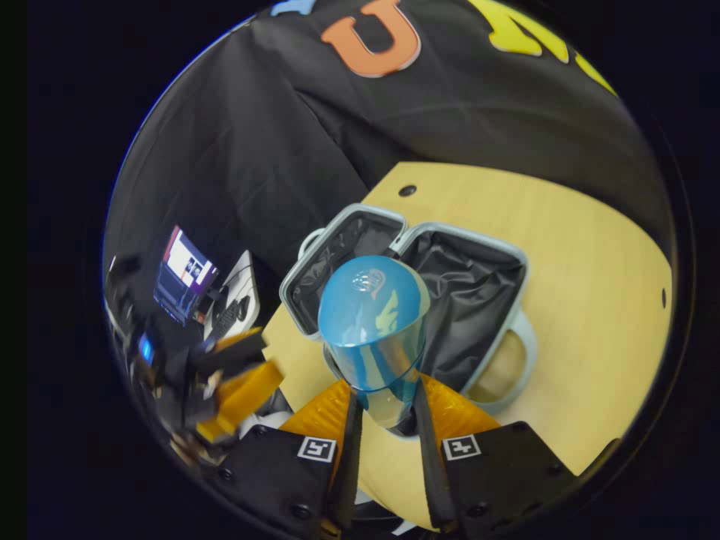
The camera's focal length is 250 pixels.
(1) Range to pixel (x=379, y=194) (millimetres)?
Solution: 736 millimetres.
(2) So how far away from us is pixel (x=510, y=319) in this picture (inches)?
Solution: 10.1 inches.
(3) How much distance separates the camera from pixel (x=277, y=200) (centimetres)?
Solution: 80.9 centimetres.
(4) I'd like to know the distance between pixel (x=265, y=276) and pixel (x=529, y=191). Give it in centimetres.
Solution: 113.6 centimetres.
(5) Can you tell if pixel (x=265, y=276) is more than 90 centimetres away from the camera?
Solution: Yes.
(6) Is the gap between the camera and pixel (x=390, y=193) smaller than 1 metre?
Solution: Yes.
